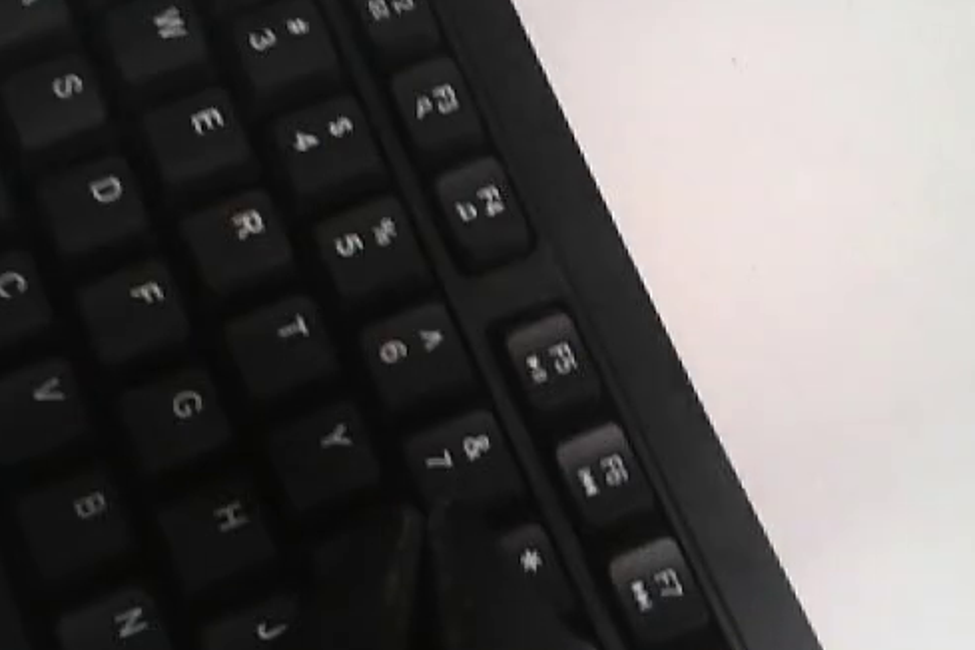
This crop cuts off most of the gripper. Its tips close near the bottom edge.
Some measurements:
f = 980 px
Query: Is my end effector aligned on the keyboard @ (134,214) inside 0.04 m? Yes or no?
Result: No.
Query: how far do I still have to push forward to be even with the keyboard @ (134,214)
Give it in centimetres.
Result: The keyboard @ (134,214): 5.5 cm.
